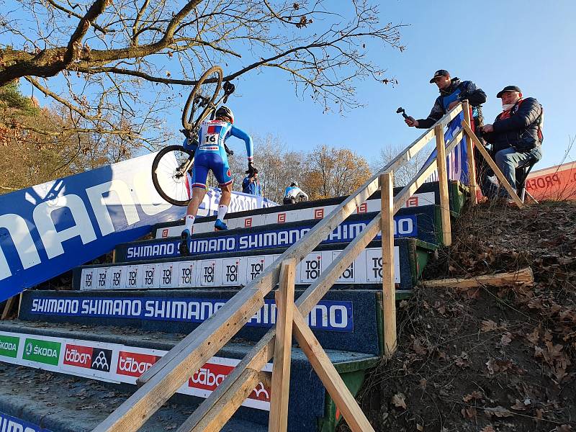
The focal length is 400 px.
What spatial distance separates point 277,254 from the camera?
3.88m

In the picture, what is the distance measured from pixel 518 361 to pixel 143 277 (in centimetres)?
388

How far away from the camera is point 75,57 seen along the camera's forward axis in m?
6.23

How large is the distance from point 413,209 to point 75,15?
769cm

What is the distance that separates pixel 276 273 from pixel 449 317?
5.60ft

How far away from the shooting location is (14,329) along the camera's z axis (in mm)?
4184

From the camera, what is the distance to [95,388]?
10.5 ft

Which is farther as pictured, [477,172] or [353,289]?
[477,172]

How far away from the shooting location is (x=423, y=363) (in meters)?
2.62

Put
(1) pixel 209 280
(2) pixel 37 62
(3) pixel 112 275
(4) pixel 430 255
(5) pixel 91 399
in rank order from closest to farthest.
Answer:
(5) pixel 91 399
(4) pixel 430 255
(1) pixel 209 280
(3) pixel 112 275
(2) pixel 37 62

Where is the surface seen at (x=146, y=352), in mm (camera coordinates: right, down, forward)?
(-1070, 1032, 3059)

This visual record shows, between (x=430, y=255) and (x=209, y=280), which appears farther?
(x=209, y=280)

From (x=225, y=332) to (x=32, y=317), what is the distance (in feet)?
15.4

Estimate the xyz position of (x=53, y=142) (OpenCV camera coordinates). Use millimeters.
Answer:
(-5673, -1786, 9789)

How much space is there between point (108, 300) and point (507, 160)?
193 inches

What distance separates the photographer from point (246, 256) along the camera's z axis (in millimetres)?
4109

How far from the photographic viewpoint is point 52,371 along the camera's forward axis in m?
3.65

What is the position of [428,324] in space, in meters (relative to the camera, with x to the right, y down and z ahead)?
(0.99, 0.77, 2.87)

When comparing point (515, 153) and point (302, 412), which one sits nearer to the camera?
point (302, 412)

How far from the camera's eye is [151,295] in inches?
156

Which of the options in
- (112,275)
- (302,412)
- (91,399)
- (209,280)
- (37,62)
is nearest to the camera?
(302,412)

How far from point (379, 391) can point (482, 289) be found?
1.15m

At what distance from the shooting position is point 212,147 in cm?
577
